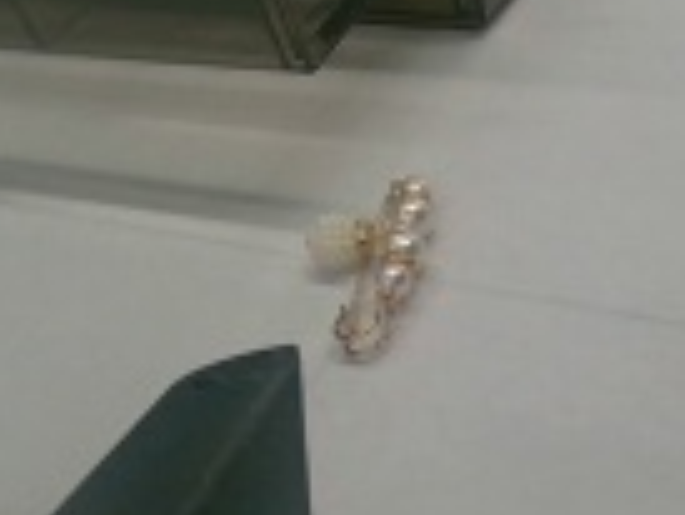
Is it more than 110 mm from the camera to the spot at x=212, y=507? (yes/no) No.
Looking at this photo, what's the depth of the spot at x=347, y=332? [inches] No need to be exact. 9 in.
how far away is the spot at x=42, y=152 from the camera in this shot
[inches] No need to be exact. 12 in.
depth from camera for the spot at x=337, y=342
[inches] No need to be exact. 9 in.
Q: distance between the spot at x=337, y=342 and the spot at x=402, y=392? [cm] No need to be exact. 2 cm.
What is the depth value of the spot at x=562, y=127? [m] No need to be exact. 0.26 m.
